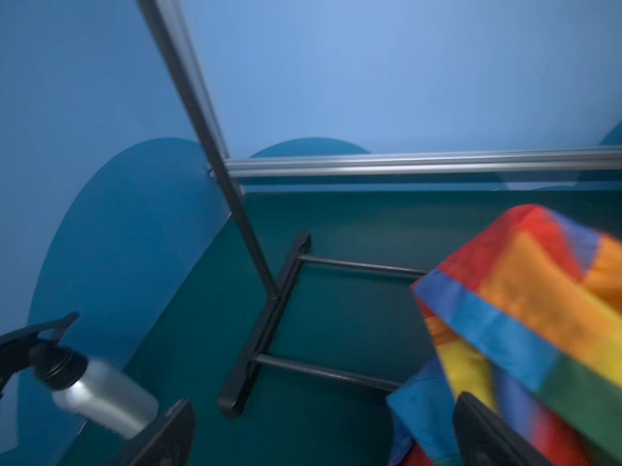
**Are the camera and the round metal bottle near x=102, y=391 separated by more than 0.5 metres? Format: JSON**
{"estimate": false}

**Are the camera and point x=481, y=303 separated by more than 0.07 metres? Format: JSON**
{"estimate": true}

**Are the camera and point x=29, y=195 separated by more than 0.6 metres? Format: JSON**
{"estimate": false}

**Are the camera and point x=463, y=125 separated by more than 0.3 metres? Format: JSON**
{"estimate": true}

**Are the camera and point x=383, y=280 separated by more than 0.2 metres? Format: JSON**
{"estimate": true}

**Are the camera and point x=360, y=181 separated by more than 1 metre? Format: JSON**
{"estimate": false}

